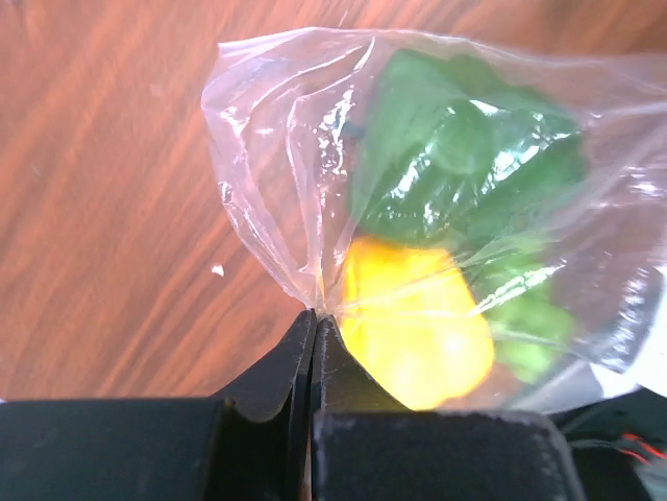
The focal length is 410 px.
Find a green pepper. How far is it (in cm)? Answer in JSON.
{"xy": [471, 157], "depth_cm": 20.9}
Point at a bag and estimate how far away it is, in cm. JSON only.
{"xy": [452, 195], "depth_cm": 21.8}
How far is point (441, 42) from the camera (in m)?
0.196
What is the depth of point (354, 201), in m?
0.224
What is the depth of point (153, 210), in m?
0.247
